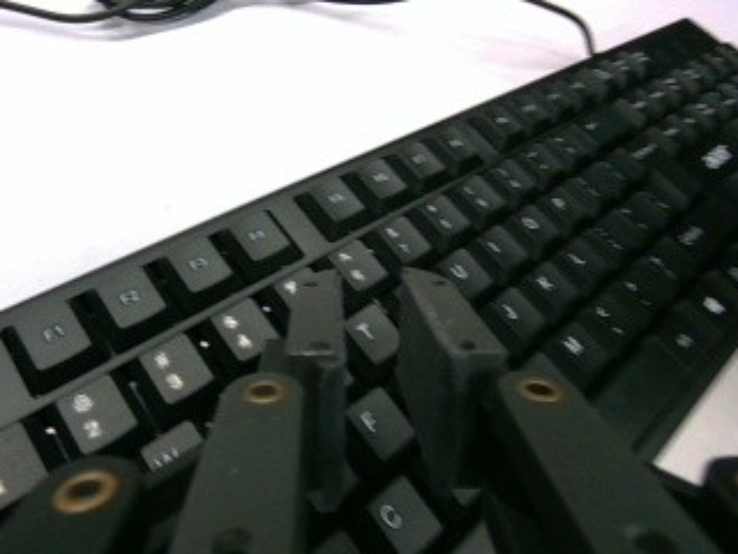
Out of the letter keys at (372, 315) and the surface at (397, 79), which is closer in?
Answer:
letter keys at (372, 315)
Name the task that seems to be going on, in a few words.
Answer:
Possibly pressing keys on a keyboard.
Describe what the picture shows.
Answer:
A dark two-fingered gripper is held over a black keyboard with light lettering, which lies on a white surface with black cable behind it.
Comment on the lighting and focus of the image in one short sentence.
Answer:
The image is soft and somewhat blurry, with a very bright background and dark foreground.
How much distance separates the camera from the surface at (58, 352) in mm? Just the number.
Answer:
107
Judging by depth only, is the surface at (388, 105) nearer to the viewer than the surface at (448, 208)?
Answer:
No
i need the depth for the surface at (354, 227)
Report lengths in mm. Just the number.
Answer:
155
